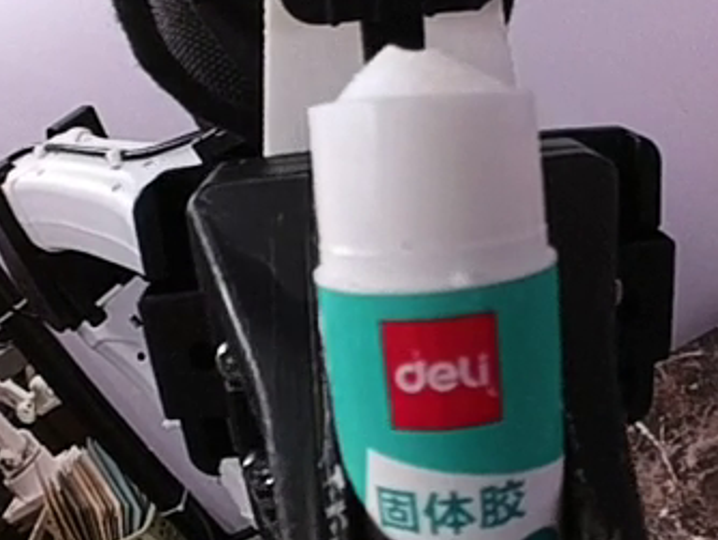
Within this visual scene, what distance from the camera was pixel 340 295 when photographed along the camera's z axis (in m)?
0.064

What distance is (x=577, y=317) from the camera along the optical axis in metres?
0.084

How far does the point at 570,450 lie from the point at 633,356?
78 millimetres

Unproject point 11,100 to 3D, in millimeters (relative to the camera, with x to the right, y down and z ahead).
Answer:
(-337, -161, 648)

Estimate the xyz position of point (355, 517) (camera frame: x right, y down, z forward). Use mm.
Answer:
(-1, 24, 69)

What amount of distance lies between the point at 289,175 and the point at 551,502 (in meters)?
0.071

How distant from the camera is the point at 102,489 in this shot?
872mm

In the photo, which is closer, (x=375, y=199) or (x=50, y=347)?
(x=375, y=199)

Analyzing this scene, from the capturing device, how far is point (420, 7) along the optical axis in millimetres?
109

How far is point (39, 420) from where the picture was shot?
1274 mm

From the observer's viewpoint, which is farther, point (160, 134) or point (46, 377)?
point (46, 377)

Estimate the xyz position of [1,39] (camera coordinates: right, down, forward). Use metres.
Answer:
(-0.346, -0.215, 0.627)

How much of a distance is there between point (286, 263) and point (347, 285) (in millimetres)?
37

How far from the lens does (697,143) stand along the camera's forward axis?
61.6 cm

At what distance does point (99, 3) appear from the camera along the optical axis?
61.0cm

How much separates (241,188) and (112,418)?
71.4 cm

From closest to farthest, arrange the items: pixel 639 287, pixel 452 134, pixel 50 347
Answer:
pixel 452 134, pixel 639 287, pixel 50 347

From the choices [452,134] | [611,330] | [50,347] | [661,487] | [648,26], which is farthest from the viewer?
[50,347]

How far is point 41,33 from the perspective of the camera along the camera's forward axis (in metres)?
0.622

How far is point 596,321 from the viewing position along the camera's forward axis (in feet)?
0.275

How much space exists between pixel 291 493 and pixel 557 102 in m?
0.594

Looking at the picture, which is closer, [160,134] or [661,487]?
[661,487]
